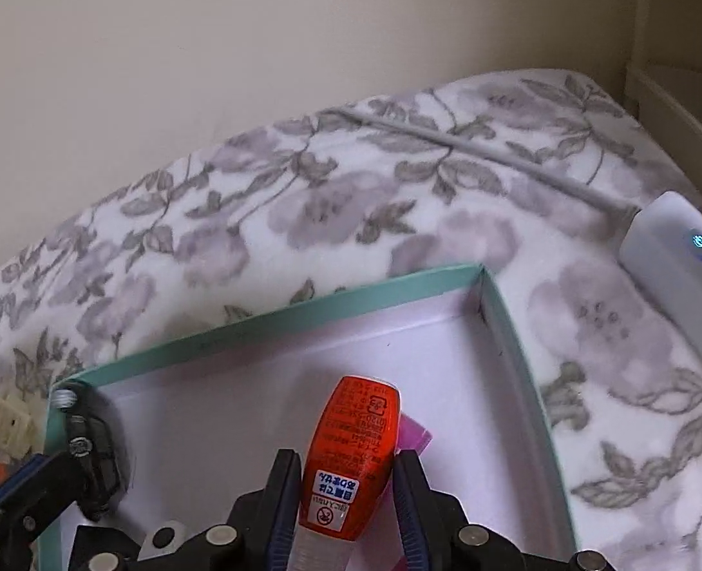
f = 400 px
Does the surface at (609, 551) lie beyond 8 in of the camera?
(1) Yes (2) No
2
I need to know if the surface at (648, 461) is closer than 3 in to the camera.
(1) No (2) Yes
1
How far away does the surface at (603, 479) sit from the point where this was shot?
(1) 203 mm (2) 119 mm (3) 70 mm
2
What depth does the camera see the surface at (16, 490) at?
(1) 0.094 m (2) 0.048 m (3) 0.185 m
1
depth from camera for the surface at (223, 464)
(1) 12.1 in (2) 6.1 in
2
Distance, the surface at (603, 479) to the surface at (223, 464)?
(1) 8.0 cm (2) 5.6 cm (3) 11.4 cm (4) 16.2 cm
4
